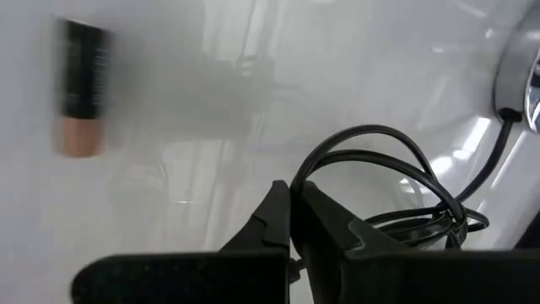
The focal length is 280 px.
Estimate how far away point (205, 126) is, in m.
0.14
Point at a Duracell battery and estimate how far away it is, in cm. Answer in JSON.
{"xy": [85, 38], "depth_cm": 9.9}
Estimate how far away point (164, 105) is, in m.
0.12
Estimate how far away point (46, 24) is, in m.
0.10
